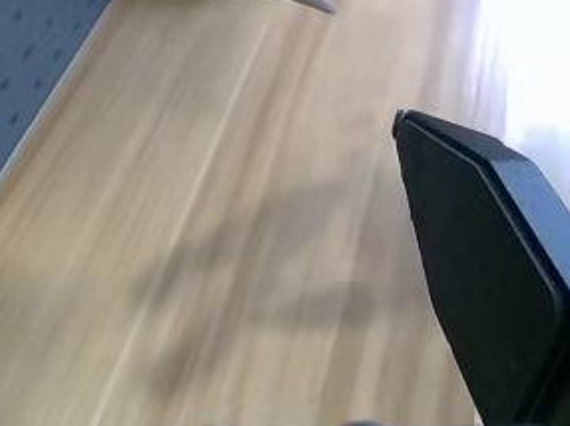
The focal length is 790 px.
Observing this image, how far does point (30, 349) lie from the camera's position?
0.337m

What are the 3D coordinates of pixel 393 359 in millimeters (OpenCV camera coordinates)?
(43, 59, 344)

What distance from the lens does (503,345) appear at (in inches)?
4.10

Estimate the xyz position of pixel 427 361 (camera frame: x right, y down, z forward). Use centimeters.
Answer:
(5.7, 6.0, 34.5)

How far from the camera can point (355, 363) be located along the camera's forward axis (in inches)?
13.45

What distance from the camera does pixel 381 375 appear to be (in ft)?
1.114

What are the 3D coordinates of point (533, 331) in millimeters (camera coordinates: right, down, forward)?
(28, 13, 97)

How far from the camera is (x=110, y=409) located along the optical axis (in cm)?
32.4

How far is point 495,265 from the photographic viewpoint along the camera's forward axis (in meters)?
0.106

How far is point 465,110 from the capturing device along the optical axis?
43.8 cm

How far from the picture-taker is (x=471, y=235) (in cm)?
11.3

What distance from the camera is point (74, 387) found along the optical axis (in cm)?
32.9
